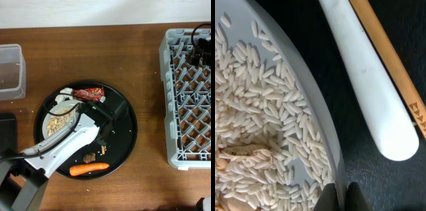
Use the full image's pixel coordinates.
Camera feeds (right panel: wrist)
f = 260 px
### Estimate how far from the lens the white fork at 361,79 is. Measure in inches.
roughly 4.9 in

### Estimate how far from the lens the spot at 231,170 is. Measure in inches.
roughly 5.2 in

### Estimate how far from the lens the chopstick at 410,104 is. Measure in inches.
roughly 4.9 in

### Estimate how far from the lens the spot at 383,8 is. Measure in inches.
roughly 4.7 in

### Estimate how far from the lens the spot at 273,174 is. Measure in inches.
roughly 4.9 in

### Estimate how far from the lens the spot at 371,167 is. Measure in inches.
roughly 5.7 in

